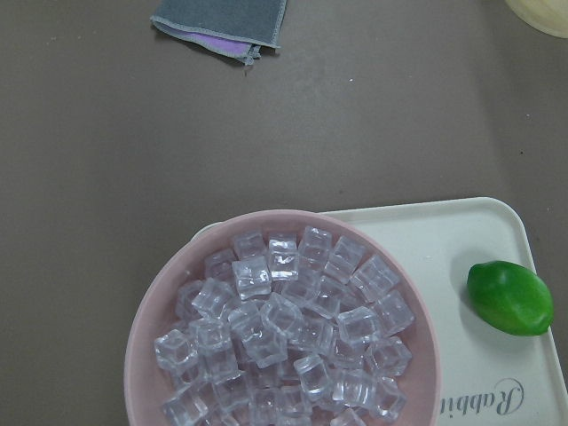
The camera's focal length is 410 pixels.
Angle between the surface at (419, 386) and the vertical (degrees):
13
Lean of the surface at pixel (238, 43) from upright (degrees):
85
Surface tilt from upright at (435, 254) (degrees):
89
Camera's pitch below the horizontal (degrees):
75
